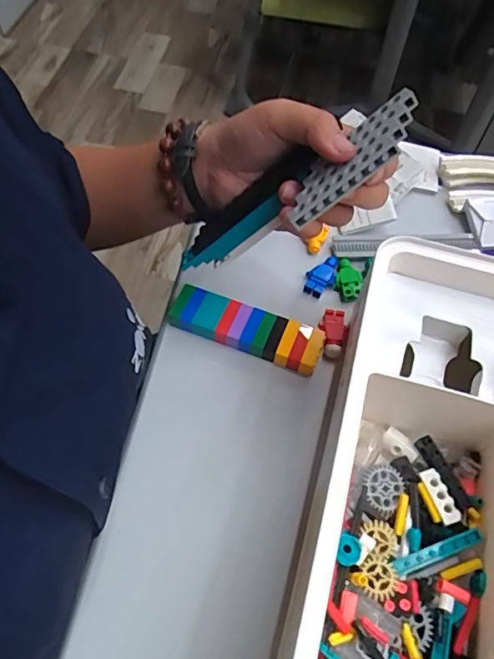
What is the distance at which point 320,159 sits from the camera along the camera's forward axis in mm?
270

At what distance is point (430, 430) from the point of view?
0.319 m

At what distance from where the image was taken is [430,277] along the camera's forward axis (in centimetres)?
34.7

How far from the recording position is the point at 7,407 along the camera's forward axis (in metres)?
0.199

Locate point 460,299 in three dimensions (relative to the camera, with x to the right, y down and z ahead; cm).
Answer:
(14.7, -2.1, 34.6)

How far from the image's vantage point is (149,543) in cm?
31.0

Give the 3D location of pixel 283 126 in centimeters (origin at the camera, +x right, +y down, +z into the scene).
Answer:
(2.0, -10.9, 27.0)

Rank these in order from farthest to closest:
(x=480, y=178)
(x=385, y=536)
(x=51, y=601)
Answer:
(x=480, y=178) > (x=385, y=536) > (x=51, y=601)

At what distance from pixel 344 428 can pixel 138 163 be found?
0.236 metres

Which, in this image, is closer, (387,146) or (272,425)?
(387,146)

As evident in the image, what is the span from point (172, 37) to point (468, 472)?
6.460 ft

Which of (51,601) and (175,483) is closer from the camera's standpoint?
(51,601)

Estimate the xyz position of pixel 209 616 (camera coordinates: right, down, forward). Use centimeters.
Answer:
(-2.2, 16.8, 29.4)

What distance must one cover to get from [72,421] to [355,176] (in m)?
0.181

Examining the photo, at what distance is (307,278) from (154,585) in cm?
25.0

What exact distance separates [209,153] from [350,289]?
163 mm

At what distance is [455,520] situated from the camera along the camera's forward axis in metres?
0.290

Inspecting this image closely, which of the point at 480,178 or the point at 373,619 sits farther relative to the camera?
the point at 480,178

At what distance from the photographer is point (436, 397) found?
0.289 metres

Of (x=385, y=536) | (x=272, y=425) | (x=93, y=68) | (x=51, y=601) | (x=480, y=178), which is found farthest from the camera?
(x=93, y=68)

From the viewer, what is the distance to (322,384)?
374 mm

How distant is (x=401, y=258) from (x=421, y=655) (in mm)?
231

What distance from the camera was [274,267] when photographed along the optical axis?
1.405ft
